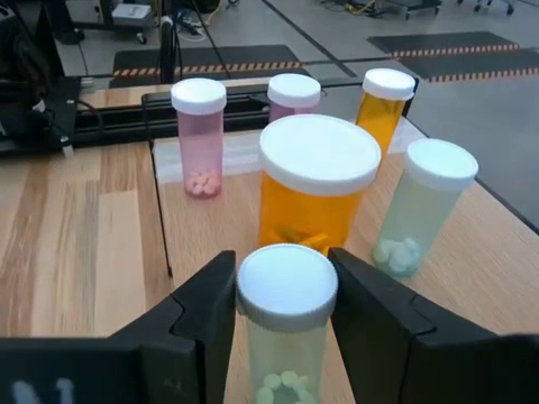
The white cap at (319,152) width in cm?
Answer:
roughly 4.4 cm
